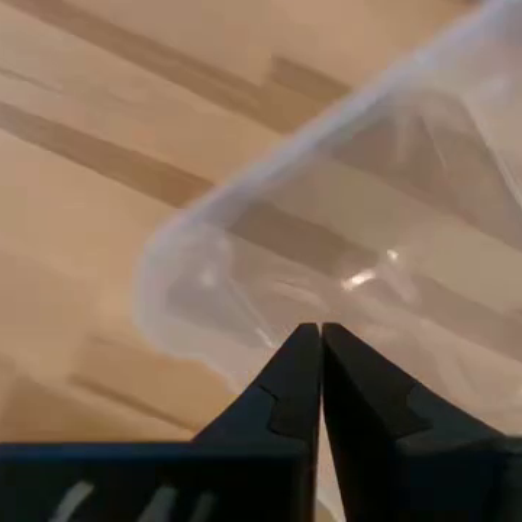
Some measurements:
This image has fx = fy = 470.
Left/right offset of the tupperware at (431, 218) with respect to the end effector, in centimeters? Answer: right 5.6 cm
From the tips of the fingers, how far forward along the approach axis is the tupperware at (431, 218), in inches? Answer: 4.1 in
